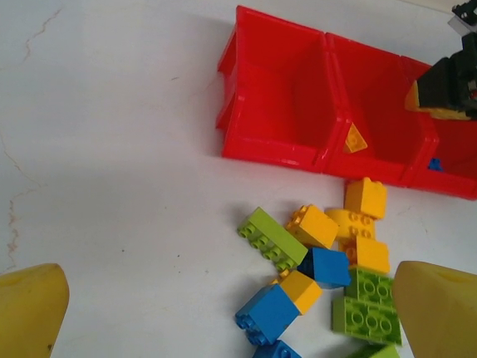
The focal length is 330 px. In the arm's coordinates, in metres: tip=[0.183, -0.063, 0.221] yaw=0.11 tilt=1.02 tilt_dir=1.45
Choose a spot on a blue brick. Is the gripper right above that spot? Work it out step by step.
Blue brick: pixel (267, 316)
Going straight down, the gripper lands at: (143, 324)
Error right in the picture: about 0.097 m
Error up in the picture: about 0.005 m
Picture right, in the arm's axes = (cos(yaw), sin(yaw)) = (cos(0.11), sin(0.11)) = (0.994, 0.110)
Picture up, in the arm's axes = (-sin(yaw), cos(yaw)) = (-0.110, 0.994)
Move = error right * picture right + error up * picture up = 0.097 * (0.994, 0.110) + 0.005 * (-0.110, 0.994) = (0.096, 0.016) m
Goal = tip + move = (0.183, -0.063) + (0.096, 0.016) = (0.279, -0.047) m
Length of the move = sqrt(0.096^2 + 0.016^2) = 0.097 m
Lined up (within 0.02 m)? 0.097 >= 0.02, so no
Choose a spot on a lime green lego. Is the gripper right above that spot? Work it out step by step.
Lime green lego: pixel (267, 237)
Going straight down, the gripper lands at: (143, 324)
Error right in the picture: about 0.103 m
Error up in the picture: about 0.074 m
Picture right, in the arm's axes = (cos(yaw), sin(yaw)) = (cos(0.11), sin(0.11)) = (0.994, 0.110)
Picture up, in the arm's axes = (-sin(yaw), cos(yaw)) = (-0.110, 0.994)
Move = error right * picture right + error up * picture up = 0.103 * (0.994, 0.110) + 0.074 * (-0.110, 0.994) = (0.094, 0.085) m
Goal = tip + move = (0.183, -0.063) + (0.094, 0.085) = (0.277, 0.022) m
Length of the move = sqrt(0.094^2 + 0.085^2) = 0.127 m
Lined up (within 0.02 m)? 0.127 >= 0.02, so no
